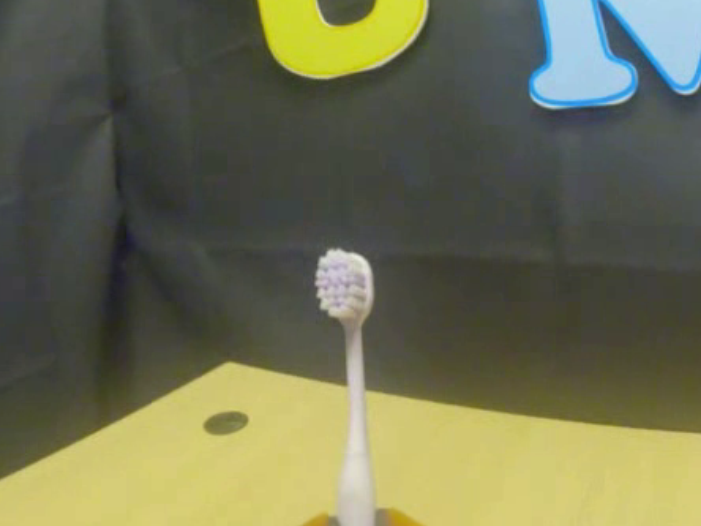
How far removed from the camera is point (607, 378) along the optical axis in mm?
495

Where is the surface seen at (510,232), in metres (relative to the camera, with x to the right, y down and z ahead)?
(0.178, -0.040, 0.548)

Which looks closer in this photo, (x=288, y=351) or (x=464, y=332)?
(x=464, y=332)

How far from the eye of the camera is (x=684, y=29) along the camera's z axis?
36.0 centimetres

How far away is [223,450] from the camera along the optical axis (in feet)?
1.62

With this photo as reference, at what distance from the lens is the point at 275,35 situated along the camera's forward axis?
0.70m

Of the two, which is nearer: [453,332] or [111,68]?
[453,332]

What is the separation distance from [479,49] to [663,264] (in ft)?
1.10

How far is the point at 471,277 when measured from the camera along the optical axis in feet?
1.92

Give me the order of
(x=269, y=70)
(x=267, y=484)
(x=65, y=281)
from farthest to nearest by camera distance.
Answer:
(x=65, y=281), (x=269, y=70), (x=267, y=484)

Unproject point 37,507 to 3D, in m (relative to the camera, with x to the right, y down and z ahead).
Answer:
(-0.322, 0.273, 0.388)

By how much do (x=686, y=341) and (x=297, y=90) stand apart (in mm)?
613

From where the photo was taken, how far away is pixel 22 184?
734 mm

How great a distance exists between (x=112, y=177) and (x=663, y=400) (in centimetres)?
97.2

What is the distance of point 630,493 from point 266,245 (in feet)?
1.99

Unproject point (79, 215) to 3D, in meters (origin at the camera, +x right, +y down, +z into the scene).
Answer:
(-0.490, -0.106, 0.831)

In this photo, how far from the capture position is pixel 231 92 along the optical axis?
770mm

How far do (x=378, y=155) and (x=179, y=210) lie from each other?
1.342 feet

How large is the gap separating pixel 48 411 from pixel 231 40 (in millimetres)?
764

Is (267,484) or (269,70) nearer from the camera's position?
(267,484)

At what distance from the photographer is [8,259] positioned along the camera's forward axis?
0.70 meters

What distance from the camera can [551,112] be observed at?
1.613ft

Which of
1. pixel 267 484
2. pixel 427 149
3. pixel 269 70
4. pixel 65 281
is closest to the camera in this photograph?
pixel 267 484
